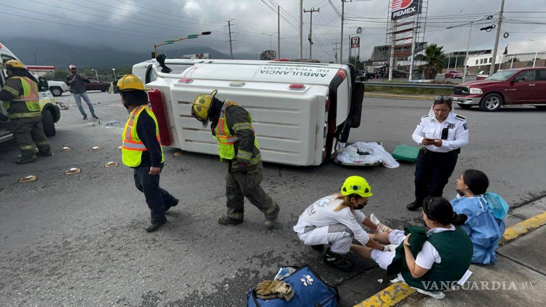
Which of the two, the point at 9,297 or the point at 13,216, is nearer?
the point at 9,297

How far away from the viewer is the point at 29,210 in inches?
147

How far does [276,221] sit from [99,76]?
6269cm

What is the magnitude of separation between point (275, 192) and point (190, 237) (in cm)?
148

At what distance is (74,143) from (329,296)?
7.04m

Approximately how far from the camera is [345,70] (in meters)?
4.98

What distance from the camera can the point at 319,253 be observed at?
2.83 meters

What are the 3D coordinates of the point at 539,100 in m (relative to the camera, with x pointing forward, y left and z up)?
(10.22, -9.68, 1.92)

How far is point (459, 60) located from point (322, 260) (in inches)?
3650

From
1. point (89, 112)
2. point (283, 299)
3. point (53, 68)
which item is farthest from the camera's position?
point (53, 68)

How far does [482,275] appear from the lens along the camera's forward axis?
2381 mm

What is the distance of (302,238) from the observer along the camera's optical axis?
2.74 m

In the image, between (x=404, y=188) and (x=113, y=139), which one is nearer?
(x=404, y=188)

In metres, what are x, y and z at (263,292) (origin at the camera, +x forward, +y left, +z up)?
(1.97, 0.07, -0.98)

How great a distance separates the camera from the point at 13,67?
5.25 m

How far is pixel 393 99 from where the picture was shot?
14562 millimetres

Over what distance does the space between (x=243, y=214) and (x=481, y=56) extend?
8702 centimetres

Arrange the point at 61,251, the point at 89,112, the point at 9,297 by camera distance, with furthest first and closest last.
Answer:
1. the point at 89,112
2. the point at 61,251
3. the point at 9,297

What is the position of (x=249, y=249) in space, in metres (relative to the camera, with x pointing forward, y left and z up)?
(2.89, 0.25, -0.99)

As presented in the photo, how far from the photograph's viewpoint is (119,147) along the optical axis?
20.8 feet

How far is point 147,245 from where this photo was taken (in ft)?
9.74

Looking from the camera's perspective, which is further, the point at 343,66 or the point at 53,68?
the point at 53,68

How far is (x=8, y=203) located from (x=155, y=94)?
265 cm
